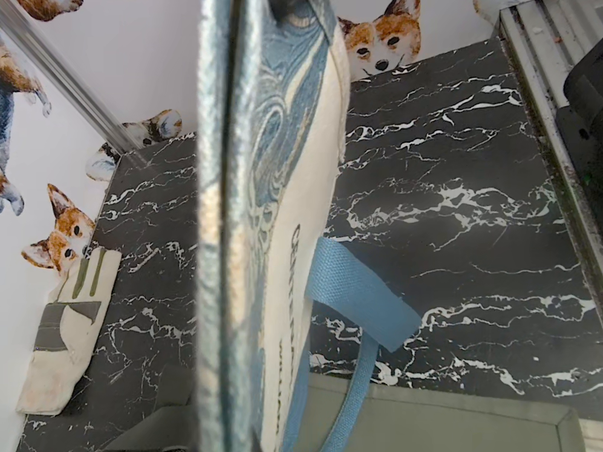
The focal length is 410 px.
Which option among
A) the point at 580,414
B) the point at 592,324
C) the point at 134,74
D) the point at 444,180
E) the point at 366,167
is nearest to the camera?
the point at 580,414

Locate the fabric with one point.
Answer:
(287, 177)

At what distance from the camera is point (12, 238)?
0.586 metres

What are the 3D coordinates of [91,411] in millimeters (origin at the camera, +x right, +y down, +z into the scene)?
(-292, 240, 521)

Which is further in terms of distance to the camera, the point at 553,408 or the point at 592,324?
the point at 592,324

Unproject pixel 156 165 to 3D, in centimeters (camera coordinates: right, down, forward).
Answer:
(-29.1, -11.3, 76.3)

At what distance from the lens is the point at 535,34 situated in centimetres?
61.4

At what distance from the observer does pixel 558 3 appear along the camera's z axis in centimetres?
62.8

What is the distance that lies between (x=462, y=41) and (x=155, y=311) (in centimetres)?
62.2

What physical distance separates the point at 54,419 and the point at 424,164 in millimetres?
608

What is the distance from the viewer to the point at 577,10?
60.8 cm

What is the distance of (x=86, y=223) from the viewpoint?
0.732m

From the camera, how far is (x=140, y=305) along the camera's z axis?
589 millimetres

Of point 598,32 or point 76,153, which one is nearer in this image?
point 598,32

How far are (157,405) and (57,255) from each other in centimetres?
36.0

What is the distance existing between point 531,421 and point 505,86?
40.2cm

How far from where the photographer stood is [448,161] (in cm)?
55.4

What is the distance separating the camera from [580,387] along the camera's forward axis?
0.393m
